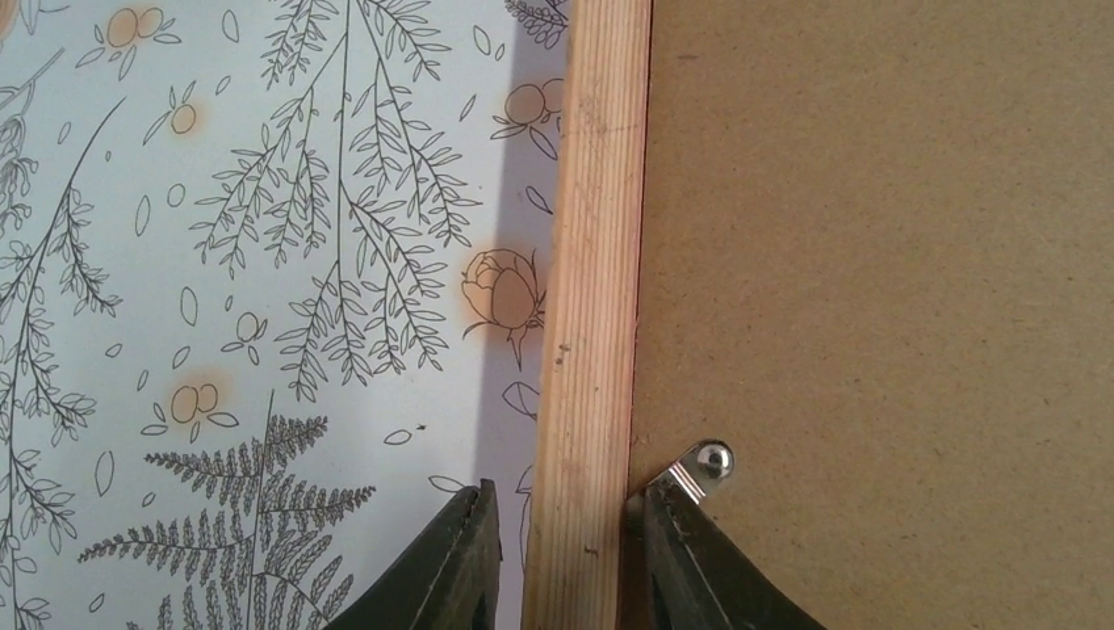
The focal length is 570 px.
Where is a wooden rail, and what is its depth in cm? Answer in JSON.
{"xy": [598, 263], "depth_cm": 10.4}
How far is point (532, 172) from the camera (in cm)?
12.8
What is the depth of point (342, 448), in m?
0.126
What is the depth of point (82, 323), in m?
0.149
